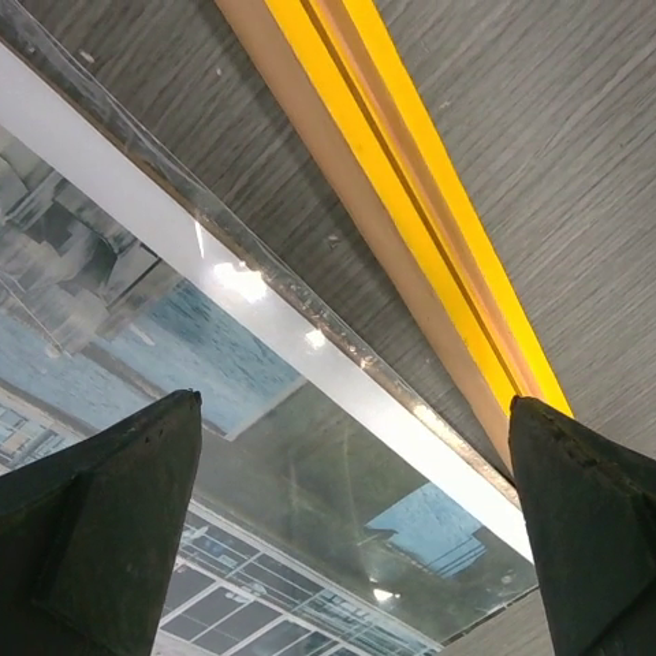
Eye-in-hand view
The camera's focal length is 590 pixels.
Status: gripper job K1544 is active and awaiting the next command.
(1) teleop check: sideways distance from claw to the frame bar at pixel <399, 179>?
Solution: Right: 12 mm.
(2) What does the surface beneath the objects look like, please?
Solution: Grey with a wood-grain look
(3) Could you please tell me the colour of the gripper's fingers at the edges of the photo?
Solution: Black or very dark
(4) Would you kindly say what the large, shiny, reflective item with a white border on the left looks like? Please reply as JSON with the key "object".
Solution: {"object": "glossy framed panel or picture"}
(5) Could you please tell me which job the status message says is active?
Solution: The active job is K1544.
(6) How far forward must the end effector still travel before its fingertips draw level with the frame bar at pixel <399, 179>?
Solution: 44 mm.
